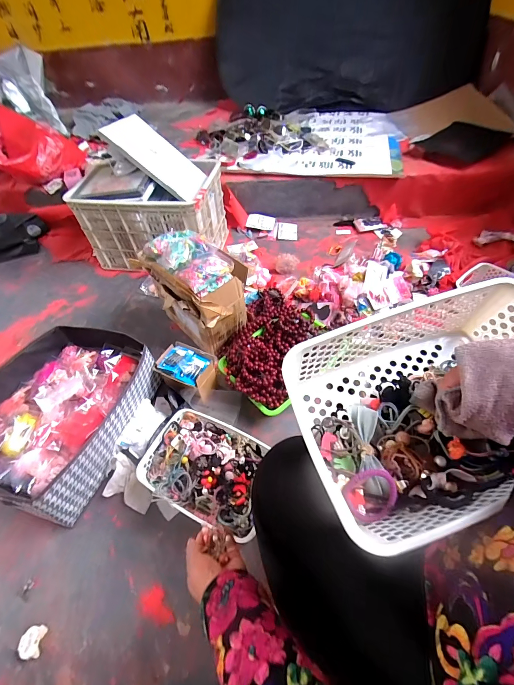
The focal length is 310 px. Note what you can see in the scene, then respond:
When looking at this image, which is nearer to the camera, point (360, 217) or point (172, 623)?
point (172, 623)

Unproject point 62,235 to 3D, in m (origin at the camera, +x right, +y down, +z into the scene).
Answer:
(-0.956, -0.526, 1.550)

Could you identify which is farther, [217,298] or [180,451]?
[217,298]

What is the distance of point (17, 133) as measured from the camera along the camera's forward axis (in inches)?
55.95

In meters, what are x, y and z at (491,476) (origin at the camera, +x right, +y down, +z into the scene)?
(0.236, 0.136, 0.318)

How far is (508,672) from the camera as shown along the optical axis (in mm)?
158

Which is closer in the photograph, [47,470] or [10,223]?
[47,470]

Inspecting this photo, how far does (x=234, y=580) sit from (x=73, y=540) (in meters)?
0.52

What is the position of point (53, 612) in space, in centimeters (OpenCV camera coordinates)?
(-40.2, 53.3, 62.1)

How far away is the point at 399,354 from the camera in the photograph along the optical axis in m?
0.41

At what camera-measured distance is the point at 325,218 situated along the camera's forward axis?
150.4cm

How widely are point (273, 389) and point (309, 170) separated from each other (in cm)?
118.2

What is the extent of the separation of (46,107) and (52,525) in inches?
90.42

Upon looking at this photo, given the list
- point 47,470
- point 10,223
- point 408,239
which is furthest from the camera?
point 10,223

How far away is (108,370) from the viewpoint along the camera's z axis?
84.4 cm

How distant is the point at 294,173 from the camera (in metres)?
1.46

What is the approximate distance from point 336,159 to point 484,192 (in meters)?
0.66

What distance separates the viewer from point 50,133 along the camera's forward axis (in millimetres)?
1474

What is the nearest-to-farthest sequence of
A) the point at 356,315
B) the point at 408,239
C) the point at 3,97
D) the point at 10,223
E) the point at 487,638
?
1. the point at 487,638
2. the point at 356,315
3. the point at 408,239
4. the point at 10,223
5. the point at 3,97

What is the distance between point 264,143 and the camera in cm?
163.1

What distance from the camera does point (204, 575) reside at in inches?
15.94

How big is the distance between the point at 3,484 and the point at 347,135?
80.42 inches

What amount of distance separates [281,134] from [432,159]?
0.76 meters
